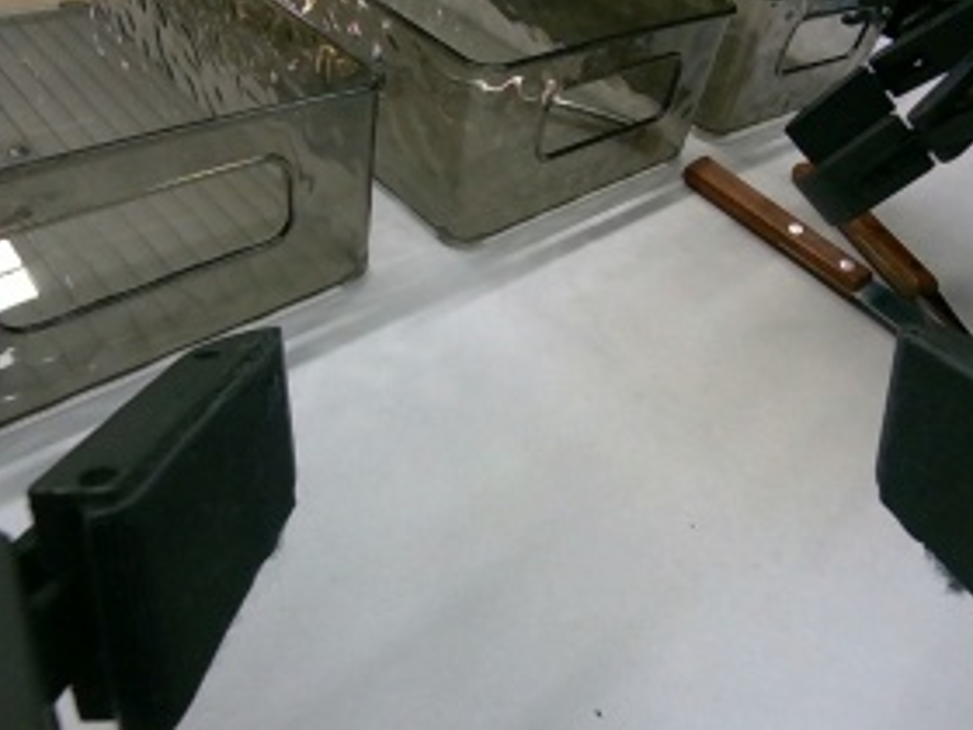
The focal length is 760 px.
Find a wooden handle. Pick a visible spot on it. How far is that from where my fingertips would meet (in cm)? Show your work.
Where the fingertips would meet: pixel (592, 363), depth ≈ 11.4 cm
Wooden handle: pixel (710, 179), depth ≈ 35.1 cm
Forward = object depth - fingertip depth = 35.1 - 11.4 = 23.7 cm
Right of the fingertips ≈ 7.5 cm
Down from the fingertips ≈ -7.0 cm
Total distance = √(forward² + right² + down²) = √(23.7² + 7.5² + (-7.0)²) = 25.8 cm
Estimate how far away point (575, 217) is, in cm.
32.5
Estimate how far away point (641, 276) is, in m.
0.304
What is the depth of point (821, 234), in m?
0.351
